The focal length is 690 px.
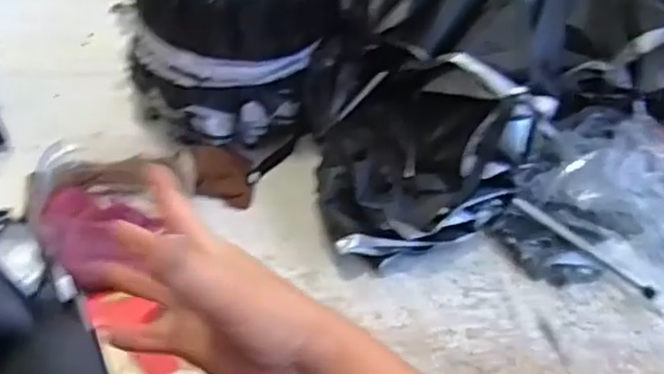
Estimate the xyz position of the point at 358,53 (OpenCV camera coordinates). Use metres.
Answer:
(0.027, -0.157, 0.812)

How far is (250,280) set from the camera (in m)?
0.358

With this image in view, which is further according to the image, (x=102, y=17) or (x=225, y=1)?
(x=102, y=17)

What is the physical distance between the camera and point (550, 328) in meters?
0.752

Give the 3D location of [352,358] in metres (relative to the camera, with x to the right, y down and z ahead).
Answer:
(0.008, 0.083, 0.345)

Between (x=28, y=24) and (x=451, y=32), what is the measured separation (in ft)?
2.263

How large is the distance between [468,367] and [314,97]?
362 mm

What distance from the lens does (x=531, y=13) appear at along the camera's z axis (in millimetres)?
713

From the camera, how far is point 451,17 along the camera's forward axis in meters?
0.724

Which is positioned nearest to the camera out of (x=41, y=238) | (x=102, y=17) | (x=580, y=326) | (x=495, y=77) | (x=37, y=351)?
(x=37, y=351)

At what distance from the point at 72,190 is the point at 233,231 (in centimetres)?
18.4

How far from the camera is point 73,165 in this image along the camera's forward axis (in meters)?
0.730

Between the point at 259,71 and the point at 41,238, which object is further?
the point at 259,71

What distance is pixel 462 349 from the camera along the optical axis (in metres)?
0.709

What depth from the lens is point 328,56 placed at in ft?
2.782

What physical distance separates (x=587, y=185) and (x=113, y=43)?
0.698 m

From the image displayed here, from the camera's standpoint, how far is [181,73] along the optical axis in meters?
0.775

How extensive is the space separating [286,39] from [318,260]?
0.252 metres

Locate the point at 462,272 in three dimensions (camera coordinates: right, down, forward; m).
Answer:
(0.136, 0.091, 0.786)

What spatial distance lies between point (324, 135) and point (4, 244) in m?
0.401

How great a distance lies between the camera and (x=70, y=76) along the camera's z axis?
961mm

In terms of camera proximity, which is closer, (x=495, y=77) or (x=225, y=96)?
(x=495, y=77)

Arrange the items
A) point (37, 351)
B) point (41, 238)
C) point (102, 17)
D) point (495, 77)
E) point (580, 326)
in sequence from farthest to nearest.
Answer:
point (102, 17) > point (580, 326) > point (495, 77) > point (41, 238) > point (37, 351)
